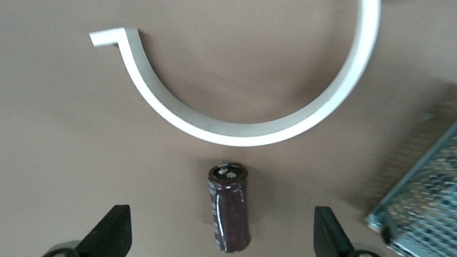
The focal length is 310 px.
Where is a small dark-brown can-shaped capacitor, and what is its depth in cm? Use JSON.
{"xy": [227, 178], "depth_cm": 22.8}
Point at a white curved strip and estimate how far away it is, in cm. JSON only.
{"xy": [202, 126], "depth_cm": 21.0}
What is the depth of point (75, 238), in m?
0.290
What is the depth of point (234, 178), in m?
0.228
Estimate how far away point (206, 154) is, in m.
0.242
